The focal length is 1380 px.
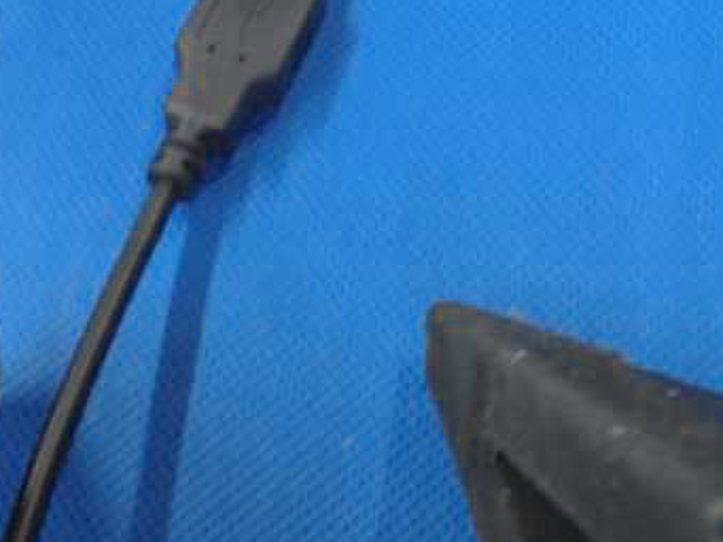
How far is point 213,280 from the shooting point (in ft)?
0.566

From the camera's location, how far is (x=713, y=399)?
121 millimetres

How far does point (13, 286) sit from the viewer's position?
0.563 ft

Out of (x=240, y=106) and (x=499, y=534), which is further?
(x=240, y=106)

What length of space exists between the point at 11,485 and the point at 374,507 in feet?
0.141

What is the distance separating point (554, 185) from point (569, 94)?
0.013m

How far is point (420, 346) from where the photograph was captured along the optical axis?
0.555 ft

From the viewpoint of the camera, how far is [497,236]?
0.574 feet

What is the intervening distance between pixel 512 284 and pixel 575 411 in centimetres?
5.5

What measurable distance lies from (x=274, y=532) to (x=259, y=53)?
5.9cm

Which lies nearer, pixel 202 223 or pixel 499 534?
pixel 499 534

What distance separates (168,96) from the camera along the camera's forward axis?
0.560ft

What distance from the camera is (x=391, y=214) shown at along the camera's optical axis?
6.94 inches

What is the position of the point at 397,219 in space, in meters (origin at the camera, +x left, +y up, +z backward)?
(-0.005, 0.007, -0.176)

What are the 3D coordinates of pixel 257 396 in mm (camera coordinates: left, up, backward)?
(13, -15, -167)

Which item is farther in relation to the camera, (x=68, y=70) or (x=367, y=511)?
(x=68, y=70)

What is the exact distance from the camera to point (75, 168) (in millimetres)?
178

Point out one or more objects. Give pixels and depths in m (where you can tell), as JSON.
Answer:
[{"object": "plug", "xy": [253, 22], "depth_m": 0.175}, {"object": "wire", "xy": [71, 416]}]
